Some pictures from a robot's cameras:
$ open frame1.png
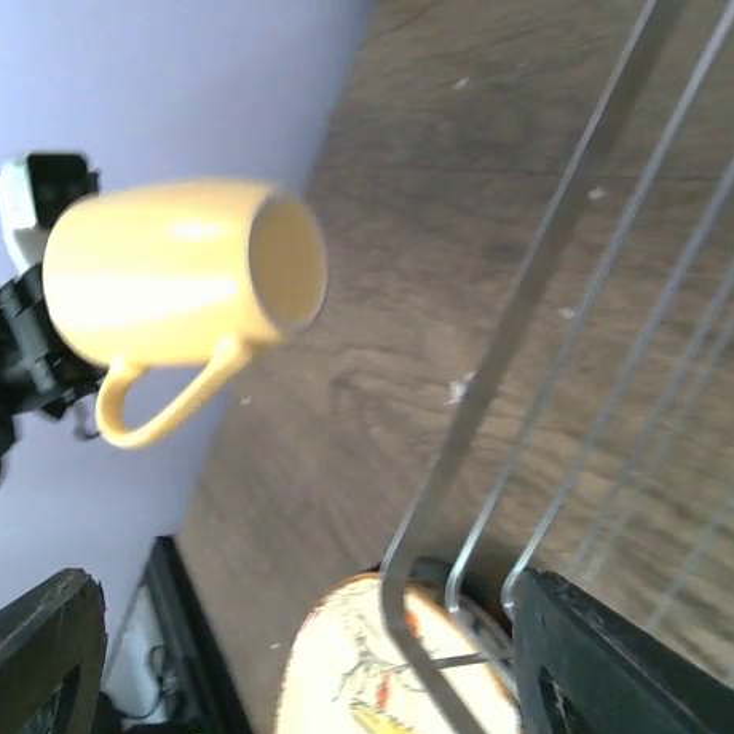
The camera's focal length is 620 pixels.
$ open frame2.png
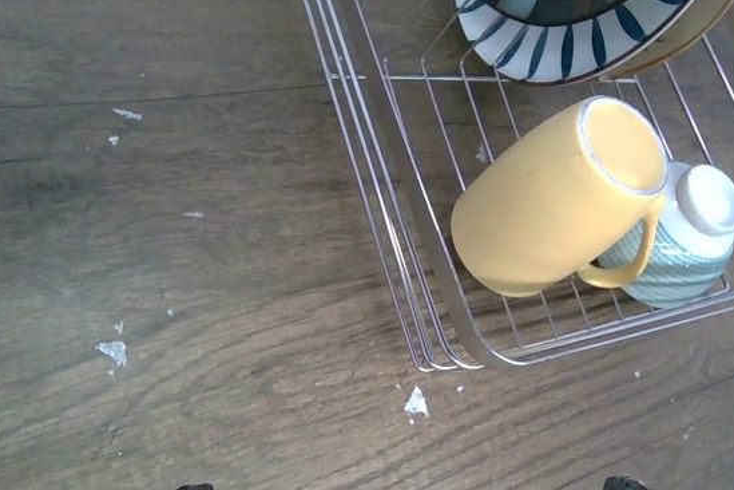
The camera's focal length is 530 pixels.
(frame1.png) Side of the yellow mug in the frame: left.
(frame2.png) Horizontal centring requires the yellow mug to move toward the left.
